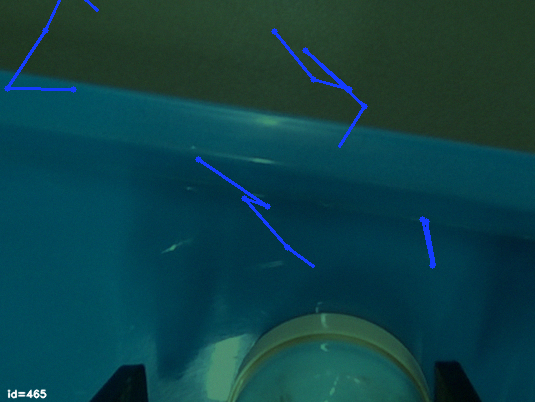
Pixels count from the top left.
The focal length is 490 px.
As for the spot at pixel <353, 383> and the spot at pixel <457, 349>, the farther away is the spot at pixel <457, 349>.
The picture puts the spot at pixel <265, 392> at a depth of one hundred twenty-four millimetres.
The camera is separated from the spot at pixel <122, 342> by one hundred sixty-nine millimetres.
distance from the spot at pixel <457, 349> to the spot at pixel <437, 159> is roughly seventy millimetres
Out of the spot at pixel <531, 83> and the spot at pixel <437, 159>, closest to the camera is the spot at pixel <437, 159>.
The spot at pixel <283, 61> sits one hundred fifty-one millimetres from the camera.
